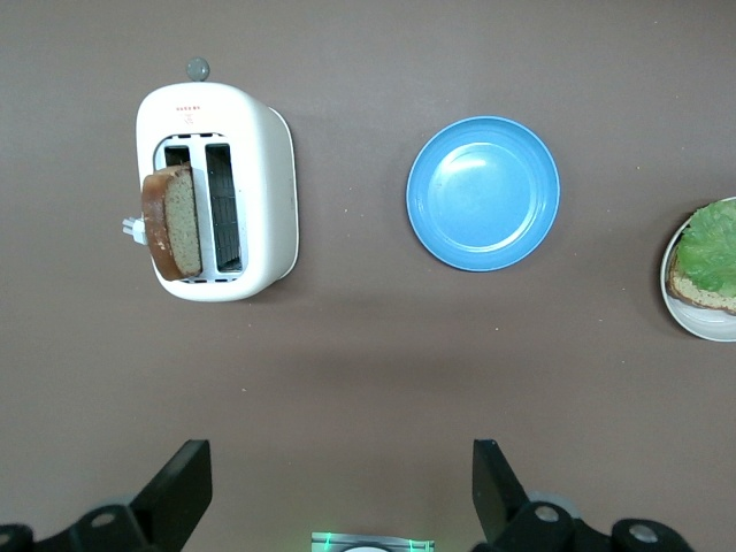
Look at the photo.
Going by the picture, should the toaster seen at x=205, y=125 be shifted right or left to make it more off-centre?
left
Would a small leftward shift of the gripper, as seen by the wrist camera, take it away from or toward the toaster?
toward
